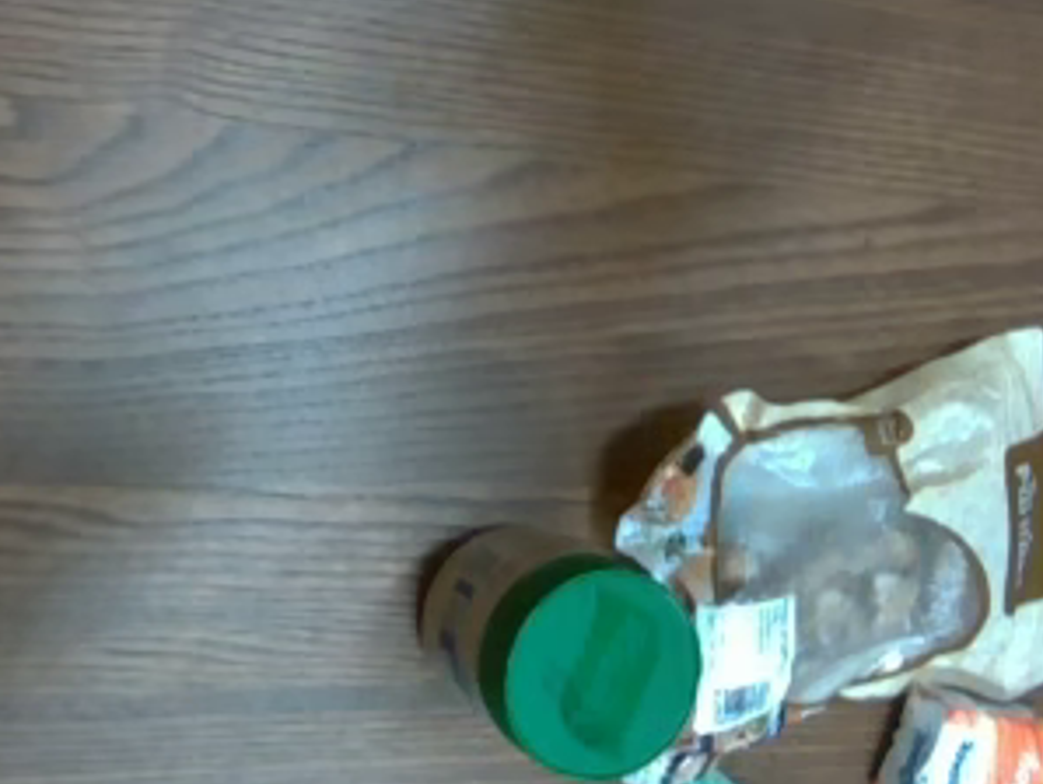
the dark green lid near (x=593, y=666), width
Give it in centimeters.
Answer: About 6.6 cm.
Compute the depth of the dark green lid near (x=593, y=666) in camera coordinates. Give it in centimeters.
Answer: About 33.8 cm.
